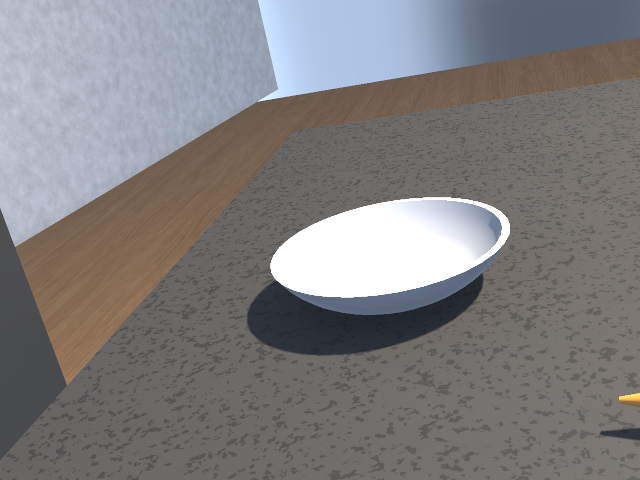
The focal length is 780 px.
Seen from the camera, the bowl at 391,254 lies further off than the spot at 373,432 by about 4.2 inches.
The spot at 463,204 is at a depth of 12.9 inches.
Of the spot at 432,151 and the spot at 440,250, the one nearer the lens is the spot at 440,250.
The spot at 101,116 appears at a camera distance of 145.9 inches.
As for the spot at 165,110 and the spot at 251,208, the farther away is the spot at 165,110.
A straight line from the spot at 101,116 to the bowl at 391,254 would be 141.2 inches long.
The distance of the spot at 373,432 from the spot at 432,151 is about 11.1 inches.
